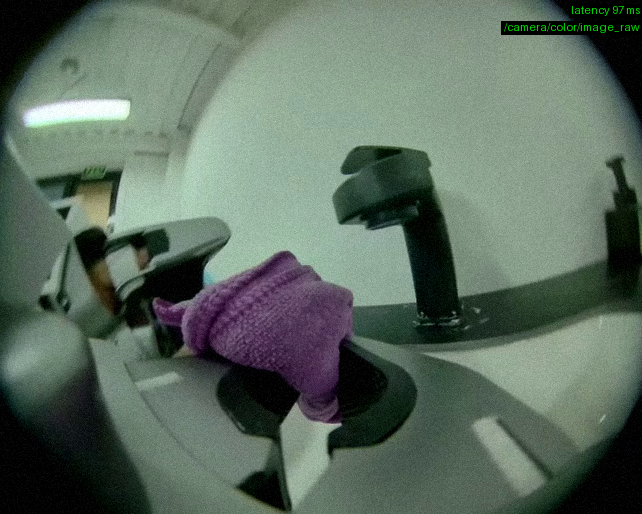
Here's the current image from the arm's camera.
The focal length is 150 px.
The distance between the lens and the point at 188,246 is 8.9 cm.
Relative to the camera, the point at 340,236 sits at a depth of 26.3 cm.
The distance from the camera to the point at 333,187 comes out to 25.9 cm.
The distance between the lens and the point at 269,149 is 34.6 cm.
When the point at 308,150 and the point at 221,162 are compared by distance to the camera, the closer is the point at 308,150.
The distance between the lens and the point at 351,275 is 26.0 cm.
